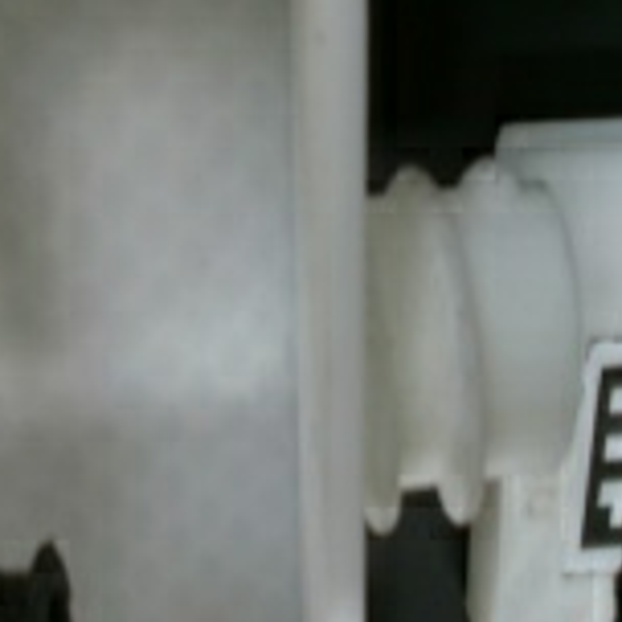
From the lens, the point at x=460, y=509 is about 0.08 meters away.
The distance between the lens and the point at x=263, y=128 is 0.10 meters.
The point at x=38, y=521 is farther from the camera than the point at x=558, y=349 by 0.04 meters.
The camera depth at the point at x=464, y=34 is 0.10 meters.
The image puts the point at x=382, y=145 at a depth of 0.10 meters.
